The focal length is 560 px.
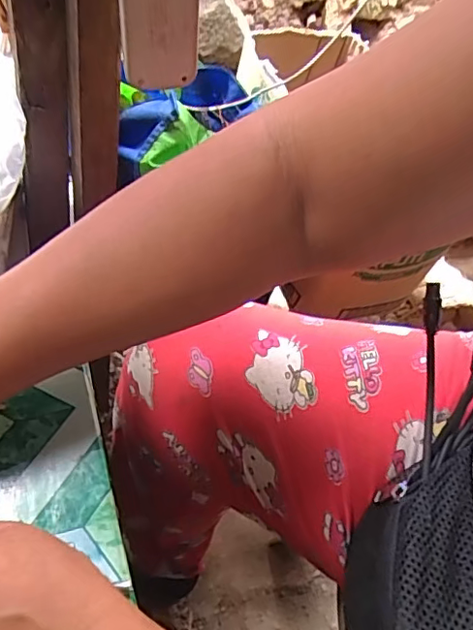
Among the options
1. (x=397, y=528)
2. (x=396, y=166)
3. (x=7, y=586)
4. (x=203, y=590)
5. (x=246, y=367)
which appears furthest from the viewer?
(x=203, y=590)

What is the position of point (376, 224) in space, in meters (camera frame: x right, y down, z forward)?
(0.066, -0.043, 0.272)

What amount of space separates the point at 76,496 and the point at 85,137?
0.348 m

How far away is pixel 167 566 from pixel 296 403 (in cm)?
36.4

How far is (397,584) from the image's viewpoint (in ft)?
0.982

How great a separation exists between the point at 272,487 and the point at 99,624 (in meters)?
0.218

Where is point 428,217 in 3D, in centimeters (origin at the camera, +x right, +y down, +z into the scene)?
(8.8, -4.5, 26.4)

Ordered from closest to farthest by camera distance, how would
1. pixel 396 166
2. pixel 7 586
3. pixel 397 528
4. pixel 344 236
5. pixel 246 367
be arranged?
pixel 7 586, pixel 396 166, pixel 344 236, pixel 397 528, pixel 246 367

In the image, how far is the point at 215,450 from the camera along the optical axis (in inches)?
16.63

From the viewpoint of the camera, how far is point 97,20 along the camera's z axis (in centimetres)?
43.1

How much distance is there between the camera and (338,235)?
0.282 meters

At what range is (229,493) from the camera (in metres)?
0.440

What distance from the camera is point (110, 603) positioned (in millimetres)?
225

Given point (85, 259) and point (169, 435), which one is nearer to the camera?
point (85, 259)

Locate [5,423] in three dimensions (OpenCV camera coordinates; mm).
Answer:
(-134, 63, 315)

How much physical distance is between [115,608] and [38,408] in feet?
0.447

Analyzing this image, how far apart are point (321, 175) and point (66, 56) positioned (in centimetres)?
32.5

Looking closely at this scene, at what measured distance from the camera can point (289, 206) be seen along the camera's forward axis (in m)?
0.278

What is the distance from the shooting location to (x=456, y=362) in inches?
16.98

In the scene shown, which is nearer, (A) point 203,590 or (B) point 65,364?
(B) point 65,364

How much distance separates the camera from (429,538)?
31.1 cm

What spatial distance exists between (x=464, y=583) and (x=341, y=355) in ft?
0.572

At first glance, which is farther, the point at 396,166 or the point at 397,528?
the point at 397,528
